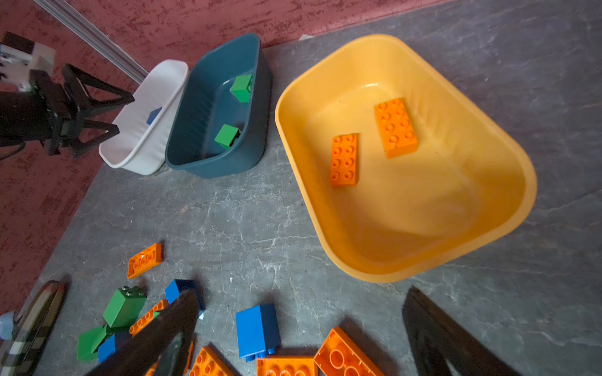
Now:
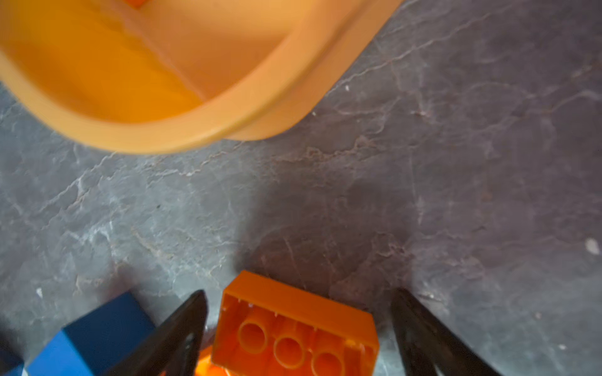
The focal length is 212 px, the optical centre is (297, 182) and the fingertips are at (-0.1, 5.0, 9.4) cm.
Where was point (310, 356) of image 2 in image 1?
out of view
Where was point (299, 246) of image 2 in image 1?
[369, 329]
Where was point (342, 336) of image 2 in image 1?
out of view
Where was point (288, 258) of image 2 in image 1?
[361, 332]
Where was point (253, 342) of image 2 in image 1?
[335, 361]
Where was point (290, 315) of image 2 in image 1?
[359, 358]
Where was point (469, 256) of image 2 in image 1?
out of view
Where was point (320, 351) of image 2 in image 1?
out of view
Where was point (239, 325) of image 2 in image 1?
[332, 349]
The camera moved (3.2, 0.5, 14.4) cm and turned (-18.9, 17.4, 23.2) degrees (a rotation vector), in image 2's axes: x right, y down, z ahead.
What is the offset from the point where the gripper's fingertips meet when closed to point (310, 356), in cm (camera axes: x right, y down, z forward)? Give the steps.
In image 1: out of view, so can't triangulate
Depth by eye ≈ 8.5 cm
Right of the camera ≈ 0.5 cm
Down from the camera ≈ 6.6 cm
From the fingertips = (right, down, depth) - fingertips = (0.5, 6.6, 8.5) - (-0.1, 5.0, 9.4) = (0.6, 1.6, -0.9) cm
If I closed now, would that point be between the fingertips? yes
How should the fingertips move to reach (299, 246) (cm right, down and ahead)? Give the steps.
In image 1: (369, 329)
Lens distortion: small, but non-square pixels can throw off triangulation
Depth by eye ≈ 10.5 cm
Right of the camera ≈ 0.1 cm
Down from the camera ≈ 3.0 cm
From the fingertips = (right, down, depth) - fingertips = (0.1, 3.0, 10.5) - (-0.1, 5.0, 9.4) = (0.2, -2.0, 1.1) cm
If I closed now, would that point be between the fingertips? no
